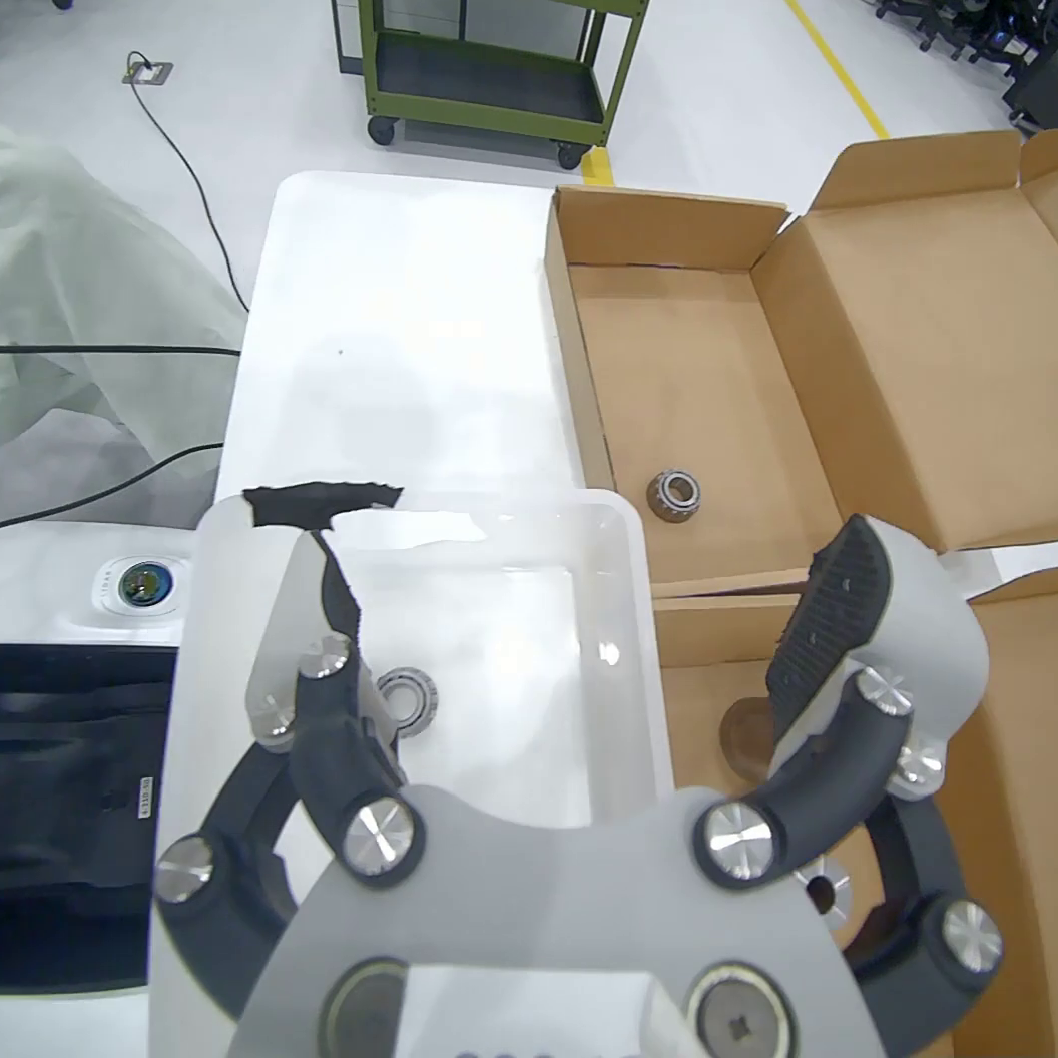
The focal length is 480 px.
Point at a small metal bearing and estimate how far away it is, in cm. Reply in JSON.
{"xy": [674, 490], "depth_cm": 34.9}
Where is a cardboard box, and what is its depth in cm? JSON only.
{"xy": [973, 351], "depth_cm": 34.1}
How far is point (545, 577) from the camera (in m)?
0.313
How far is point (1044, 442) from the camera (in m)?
0.314
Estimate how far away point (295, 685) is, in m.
0.083
